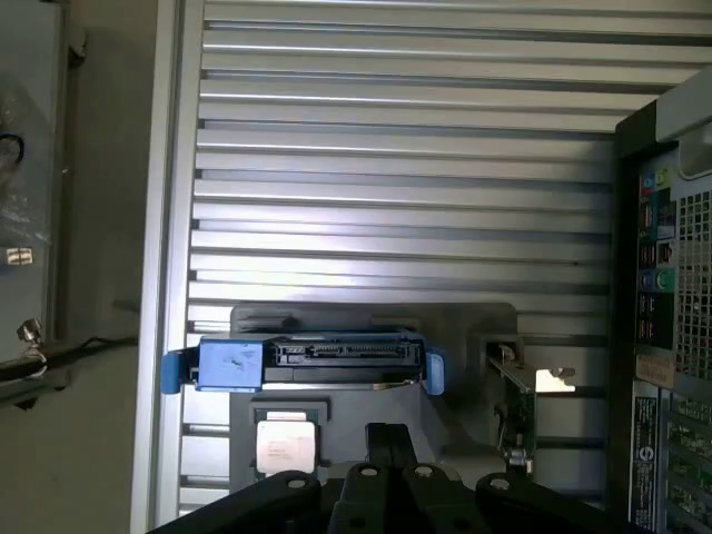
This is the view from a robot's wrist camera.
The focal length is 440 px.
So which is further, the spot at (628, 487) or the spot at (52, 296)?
the spot at (52, 296)
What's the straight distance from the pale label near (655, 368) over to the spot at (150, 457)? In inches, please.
14.7 inches
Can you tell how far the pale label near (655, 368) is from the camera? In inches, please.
11.5 inches
